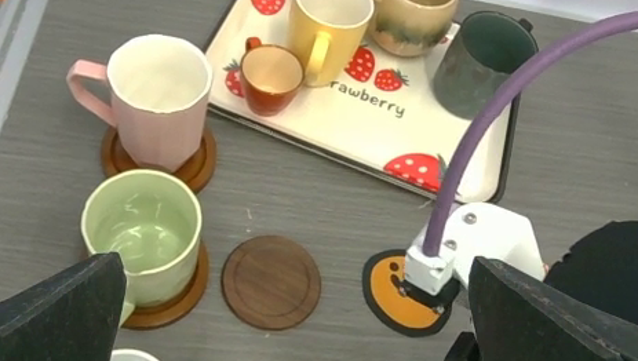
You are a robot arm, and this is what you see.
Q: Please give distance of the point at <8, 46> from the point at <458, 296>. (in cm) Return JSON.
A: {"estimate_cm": 56.0}
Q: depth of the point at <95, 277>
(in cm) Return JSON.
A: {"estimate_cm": 12.7}
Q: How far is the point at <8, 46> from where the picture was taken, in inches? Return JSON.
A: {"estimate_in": 24.6}
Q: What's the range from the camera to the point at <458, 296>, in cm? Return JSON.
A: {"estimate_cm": 28.4}
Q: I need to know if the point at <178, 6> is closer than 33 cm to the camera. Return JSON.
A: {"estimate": false}
